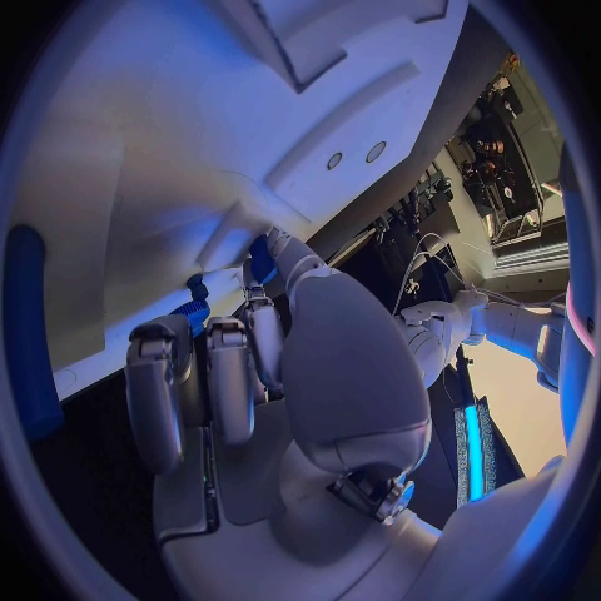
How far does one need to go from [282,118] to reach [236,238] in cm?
6.7

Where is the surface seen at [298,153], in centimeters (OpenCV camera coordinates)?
(0.1, -6.5, 8.0)

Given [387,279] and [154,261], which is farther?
[387,279]

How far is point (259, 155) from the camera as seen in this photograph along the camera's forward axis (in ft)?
0.232

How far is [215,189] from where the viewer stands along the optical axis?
0.070 metres

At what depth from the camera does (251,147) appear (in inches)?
2.50

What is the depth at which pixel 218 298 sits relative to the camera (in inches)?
7.90

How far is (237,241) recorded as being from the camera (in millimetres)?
110

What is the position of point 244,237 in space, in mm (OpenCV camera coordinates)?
(-36, -36, 113)

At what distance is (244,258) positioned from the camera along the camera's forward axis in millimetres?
139

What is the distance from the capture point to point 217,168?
62 mm

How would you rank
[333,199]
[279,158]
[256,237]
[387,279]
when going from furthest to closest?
[387,279]
[333,199]
[256,237]
[279,158]

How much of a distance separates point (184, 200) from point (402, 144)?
0.631 feet

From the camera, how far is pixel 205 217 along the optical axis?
0.080m

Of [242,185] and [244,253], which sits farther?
[244,253]

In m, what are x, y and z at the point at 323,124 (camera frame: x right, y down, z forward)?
(0.015, -0.075, 0.071)

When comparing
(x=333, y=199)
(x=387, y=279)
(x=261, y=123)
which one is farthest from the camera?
(x=387, y=279)

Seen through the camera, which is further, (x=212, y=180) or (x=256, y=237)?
(x=256, y=237)

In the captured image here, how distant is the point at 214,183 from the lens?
0.220ft

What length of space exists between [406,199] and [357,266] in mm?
1968

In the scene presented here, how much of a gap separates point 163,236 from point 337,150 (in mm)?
107

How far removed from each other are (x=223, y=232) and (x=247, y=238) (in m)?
0.024

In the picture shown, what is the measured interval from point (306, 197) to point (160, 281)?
0.114m
